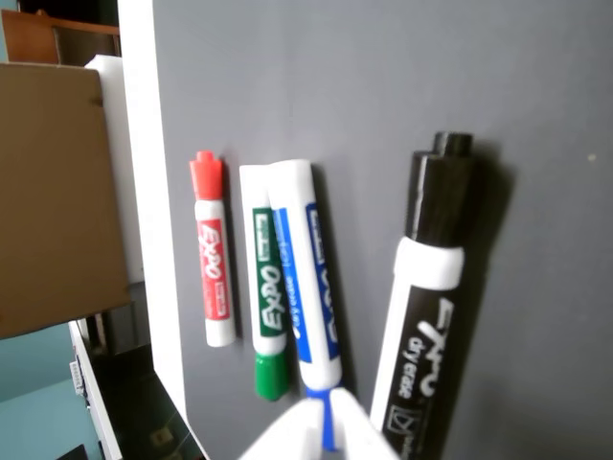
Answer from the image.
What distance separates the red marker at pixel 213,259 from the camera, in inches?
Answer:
Depth: 8.3 inches.
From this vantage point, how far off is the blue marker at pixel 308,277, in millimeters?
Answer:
The camera is 134 millimeters from the blue marker at pixel 308,277.
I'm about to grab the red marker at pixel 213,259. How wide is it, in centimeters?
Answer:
That'd be about 1.7 centimeters.
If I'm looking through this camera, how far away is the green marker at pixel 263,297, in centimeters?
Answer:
Roughly 16.3 centimeters from the viewpoint.
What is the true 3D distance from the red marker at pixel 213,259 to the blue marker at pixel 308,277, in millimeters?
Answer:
Somewhere around 98 millimeters.
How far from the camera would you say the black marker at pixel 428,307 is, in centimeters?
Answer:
Looks like 9.0 centimeters.
